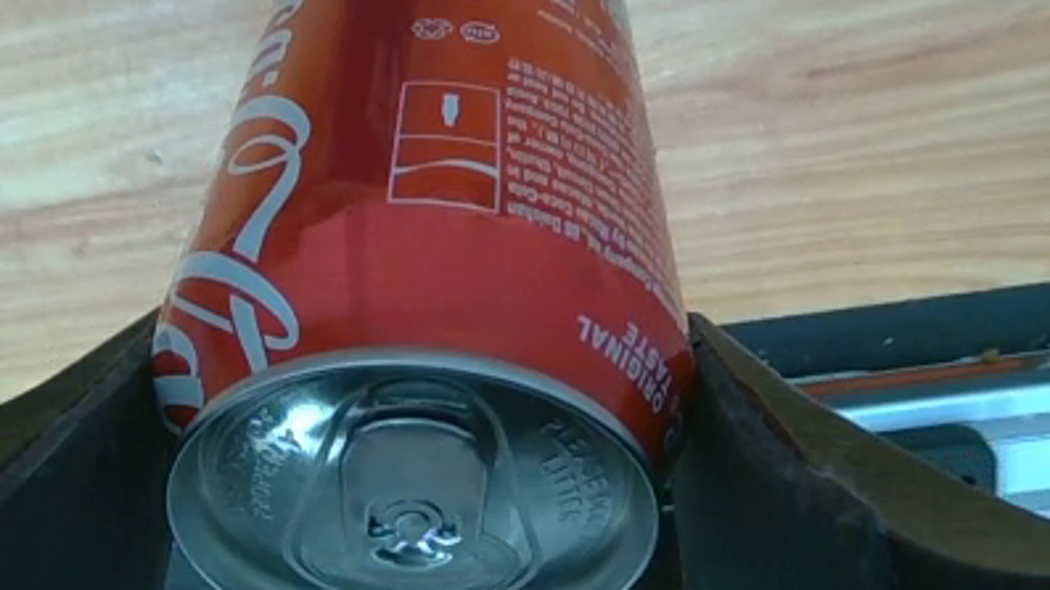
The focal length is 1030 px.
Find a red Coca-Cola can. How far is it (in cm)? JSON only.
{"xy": [421, 347], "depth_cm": 10.2}
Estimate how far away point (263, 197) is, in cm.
11.8
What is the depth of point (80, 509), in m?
0.10
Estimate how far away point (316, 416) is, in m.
0.11
